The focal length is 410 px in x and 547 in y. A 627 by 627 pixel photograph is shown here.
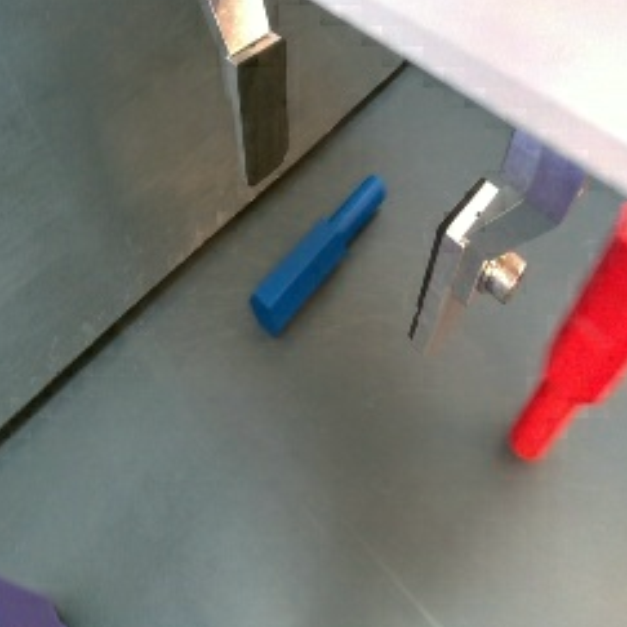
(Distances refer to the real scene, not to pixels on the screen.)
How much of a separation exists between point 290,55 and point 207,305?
0.141 m

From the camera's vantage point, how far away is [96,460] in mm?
188

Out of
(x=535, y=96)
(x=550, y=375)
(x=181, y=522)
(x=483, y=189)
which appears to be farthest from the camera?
(x=181, y=522)

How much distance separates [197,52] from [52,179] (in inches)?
3.84

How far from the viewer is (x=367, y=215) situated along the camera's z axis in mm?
245

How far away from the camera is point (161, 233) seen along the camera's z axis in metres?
0.227

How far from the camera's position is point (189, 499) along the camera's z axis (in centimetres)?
17.8

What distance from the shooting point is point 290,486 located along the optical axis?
180 millimetres

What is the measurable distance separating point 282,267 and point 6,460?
15.0 cm

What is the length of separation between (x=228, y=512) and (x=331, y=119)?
0.212 meters

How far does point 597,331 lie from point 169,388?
0.182 m

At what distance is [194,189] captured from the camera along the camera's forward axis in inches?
9.35

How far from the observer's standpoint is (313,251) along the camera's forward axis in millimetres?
219

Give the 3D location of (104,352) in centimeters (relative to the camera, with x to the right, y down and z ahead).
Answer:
(-11.3, 1.6, 21.6)

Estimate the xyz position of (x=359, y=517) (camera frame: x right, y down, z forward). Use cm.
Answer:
(2.0, 6.6, 17.3)

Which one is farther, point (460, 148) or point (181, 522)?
point (460, 148)

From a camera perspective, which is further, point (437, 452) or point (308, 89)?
point (308, 89)

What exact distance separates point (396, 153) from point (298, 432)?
0.567ft

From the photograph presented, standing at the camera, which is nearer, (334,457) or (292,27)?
(334,457)

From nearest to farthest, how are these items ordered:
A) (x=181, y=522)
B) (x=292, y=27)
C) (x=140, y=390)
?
(x=181, y=522) → (x=140, y=390) → (x=292, y=27)

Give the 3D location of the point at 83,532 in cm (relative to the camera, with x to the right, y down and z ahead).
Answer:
(-10.0, 7.1, 17.3)

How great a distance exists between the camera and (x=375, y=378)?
204mm

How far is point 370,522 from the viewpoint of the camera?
0.172 meters
